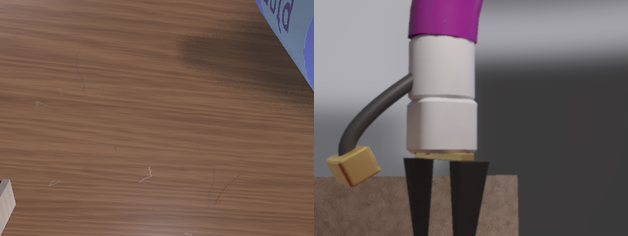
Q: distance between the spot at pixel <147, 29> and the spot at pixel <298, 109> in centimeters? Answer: 8.5
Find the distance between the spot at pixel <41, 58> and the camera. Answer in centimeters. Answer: 20.0
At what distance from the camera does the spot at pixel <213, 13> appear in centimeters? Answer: 18.9
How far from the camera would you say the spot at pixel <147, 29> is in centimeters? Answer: 19.3
